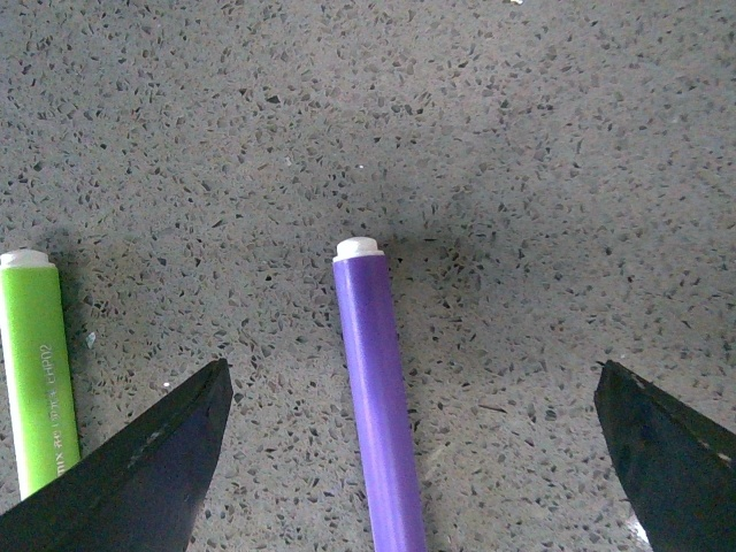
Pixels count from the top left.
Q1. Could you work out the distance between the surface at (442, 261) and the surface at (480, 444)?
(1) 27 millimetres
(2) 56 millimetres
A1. (2)

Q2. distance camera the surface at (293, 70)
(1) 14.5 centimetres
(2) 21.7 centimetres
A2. (1)

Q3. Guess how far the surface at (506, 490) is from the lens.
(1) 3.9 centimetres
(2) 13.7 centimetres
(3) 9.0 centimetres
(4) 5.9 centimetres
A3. (2)

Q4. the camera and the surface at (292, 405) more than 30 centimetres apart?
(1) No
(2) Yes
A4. (1)

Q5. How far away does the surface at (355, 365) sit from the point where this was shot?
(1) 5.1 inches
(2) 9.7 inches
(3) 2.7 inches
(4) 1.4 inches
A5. (1)

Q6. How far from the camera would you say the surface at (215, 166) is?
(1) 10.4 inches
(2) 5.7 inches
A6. (2)

